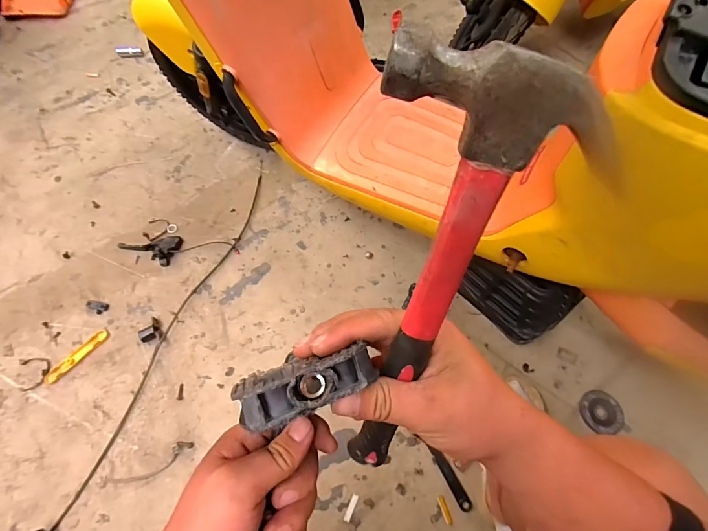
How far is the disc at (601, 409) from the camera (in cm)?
82.6
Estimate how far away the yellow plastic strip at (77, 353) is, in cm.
84.8
